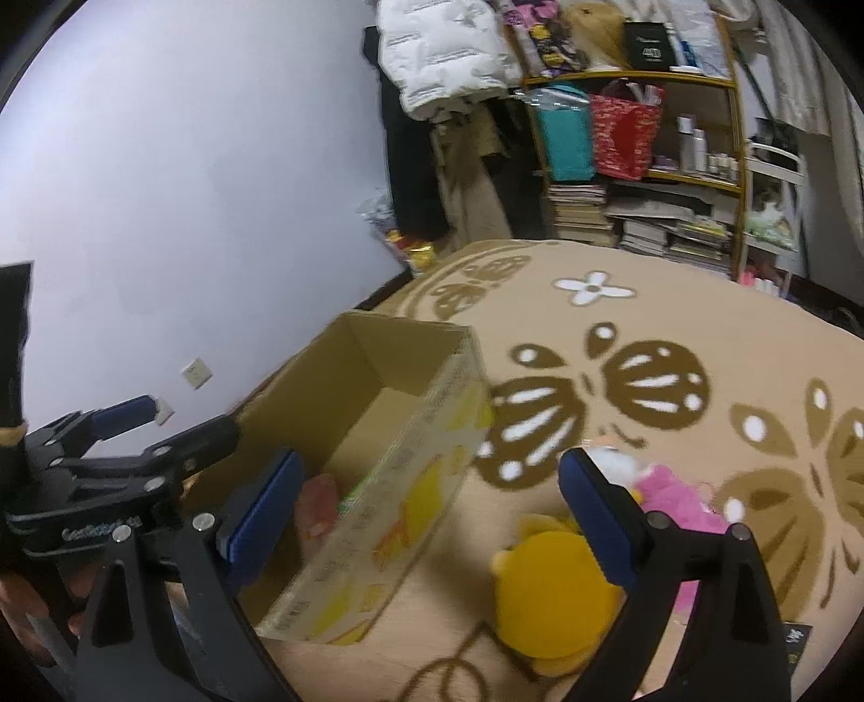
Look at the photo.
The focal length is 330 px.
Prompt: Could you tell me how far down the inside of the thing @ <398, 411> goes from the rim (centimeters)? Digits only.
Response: 10.8

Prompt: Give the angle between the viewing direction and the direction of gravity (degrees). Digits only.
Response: 51

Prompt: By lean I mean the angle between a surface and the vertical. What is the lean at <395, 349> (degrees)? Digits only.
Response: 3

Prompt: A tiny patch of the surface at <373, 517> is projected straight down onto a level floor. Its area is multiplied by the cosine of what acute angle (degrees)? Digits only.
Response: 88

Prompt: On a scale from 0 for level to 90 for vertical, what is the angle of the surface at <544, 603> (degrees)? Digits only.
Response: 6

